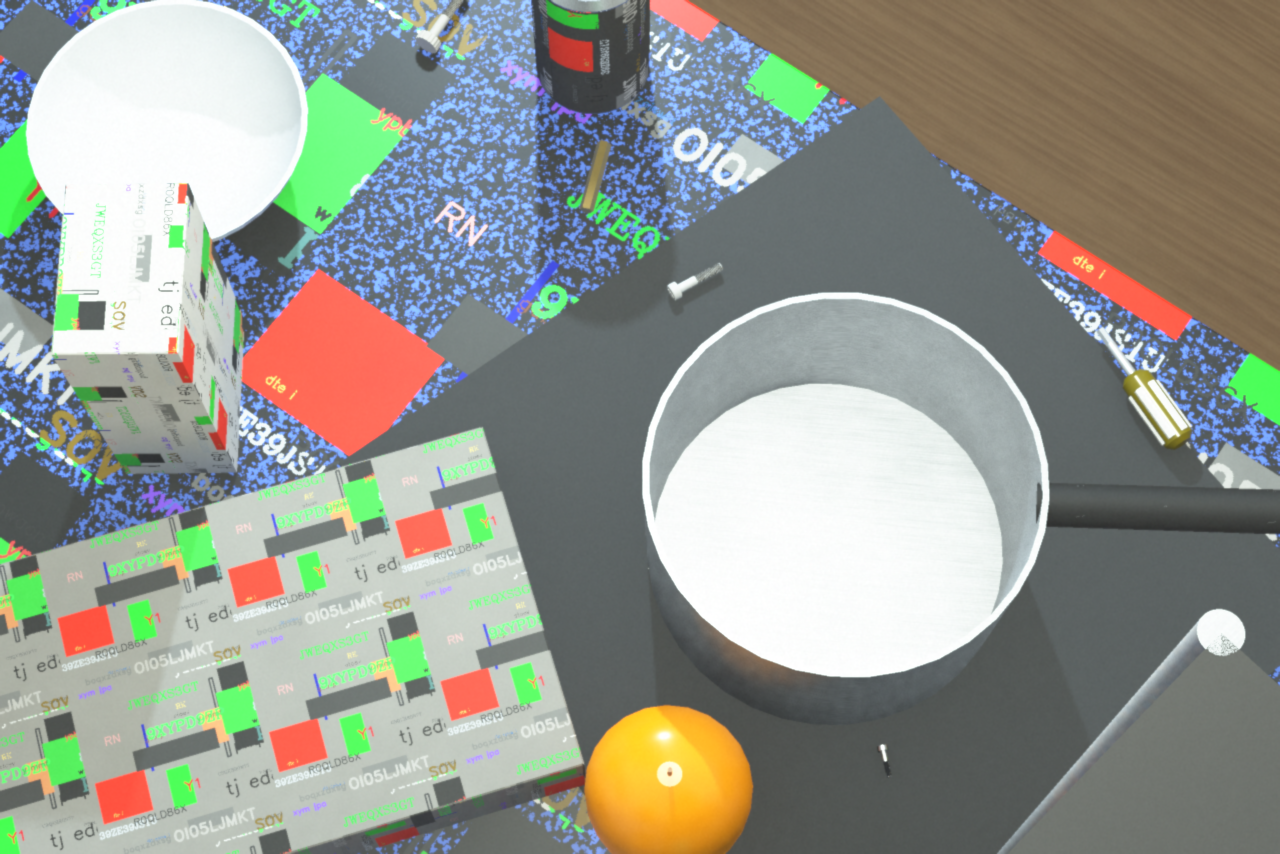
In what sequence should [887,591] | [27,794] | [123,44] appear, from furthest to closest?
[123,44], [887,591], [27,794]

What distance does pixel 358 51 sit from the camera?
1335 millimetres

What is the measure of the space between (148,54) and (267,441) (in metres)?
0.242

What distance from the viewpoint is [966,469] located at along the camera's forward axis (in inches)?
48.81

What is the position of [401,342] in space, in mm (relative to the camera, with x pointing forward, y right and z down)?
(1271, -133, -47)

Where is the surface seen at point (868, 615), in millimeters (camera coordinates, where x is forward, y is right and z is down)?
(1211, 121, 100)

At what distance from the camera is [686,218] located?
1298 millimetres

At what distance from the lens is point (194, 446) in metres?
1.203

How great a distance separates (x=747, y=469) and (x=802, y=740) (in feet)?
0.496

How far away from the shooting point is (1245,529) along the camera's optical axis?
1.102 meters

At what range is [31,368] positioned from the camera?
1265 millimetres

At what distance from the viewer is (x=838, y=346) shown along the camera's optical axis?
3.968 ft

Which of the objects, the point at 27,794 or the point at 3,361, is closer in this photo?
the point at 27,794

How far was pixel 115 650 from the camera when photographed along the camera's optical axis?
45.48 inches

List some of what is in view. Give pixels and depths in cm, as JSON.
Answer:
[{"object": "bolt", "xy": [692, 281], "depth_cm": 127.5}, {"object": "screwdriver", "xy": [1151, 401], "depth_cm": 124.0}]

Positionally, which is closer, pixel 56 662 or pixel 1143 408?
pixel 56 662

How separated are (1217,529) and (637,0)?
41.3 centimetres

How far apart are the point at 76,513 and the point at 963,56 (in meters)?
1.166
